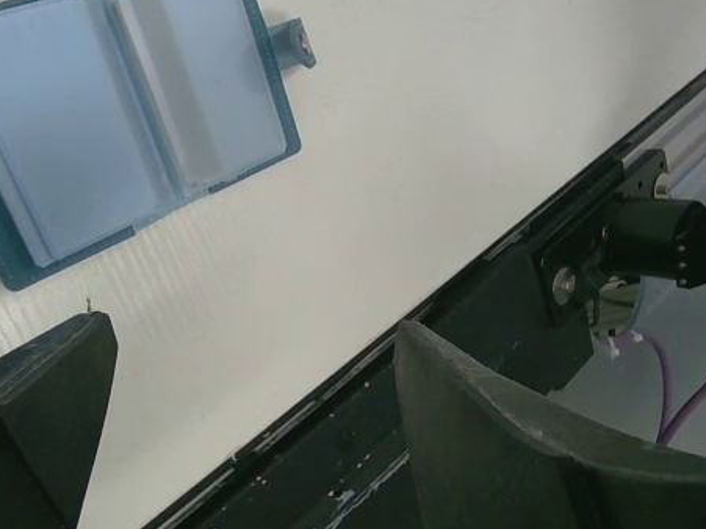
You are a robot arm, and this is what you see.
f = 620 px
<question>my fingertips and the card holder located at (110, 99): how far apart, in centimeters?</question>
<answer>14.7 centimeters, roughly.</answer>
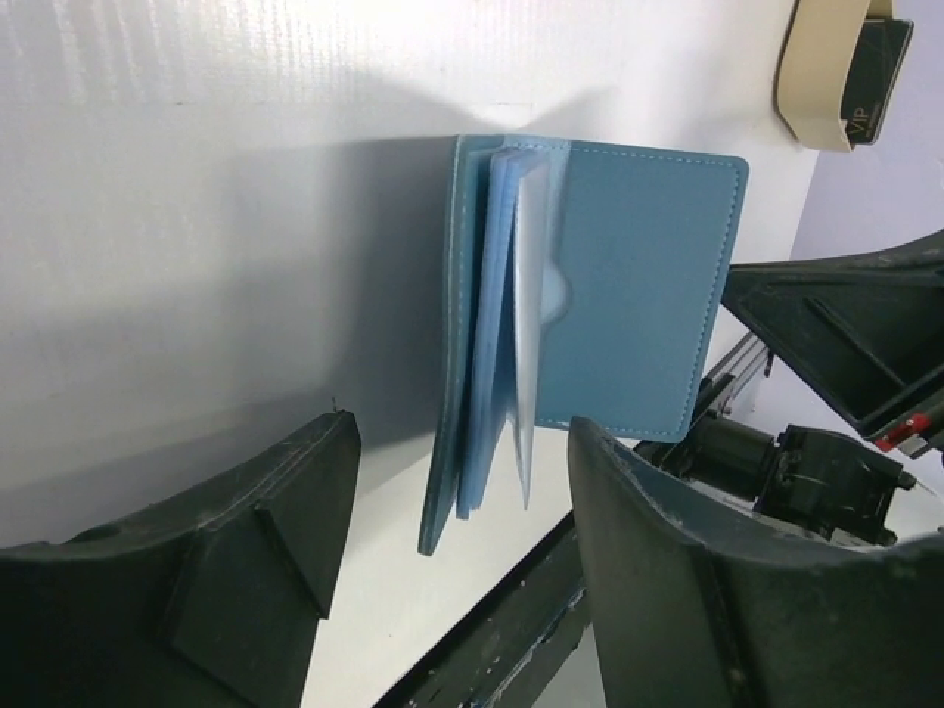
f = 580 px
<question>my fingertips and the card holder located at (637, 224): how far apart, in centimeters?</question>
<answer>8.2 centimeters, roughly.</answer>
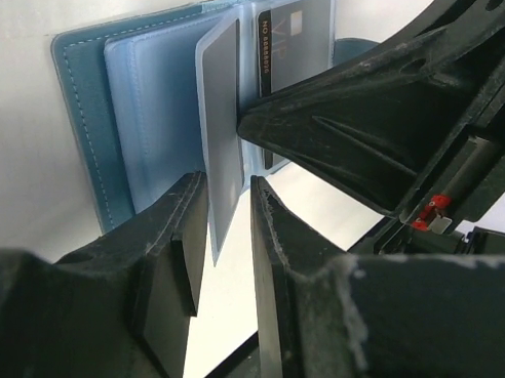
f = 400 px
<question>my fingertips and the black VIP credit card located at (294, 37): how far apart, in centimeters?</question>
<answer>8.7 centimeters, roughly.</answer>
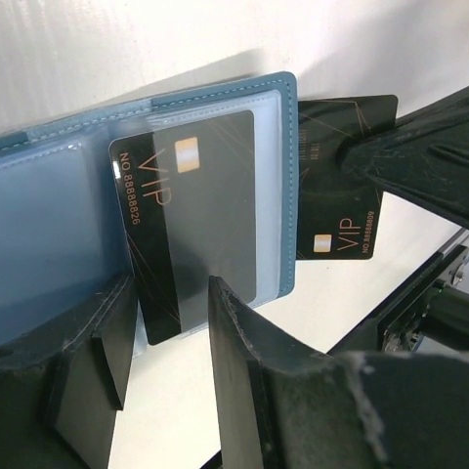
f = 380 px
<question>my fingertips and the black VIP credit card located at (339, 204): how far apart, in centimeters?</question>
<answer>9.6 centimeters, roughly.</answer>
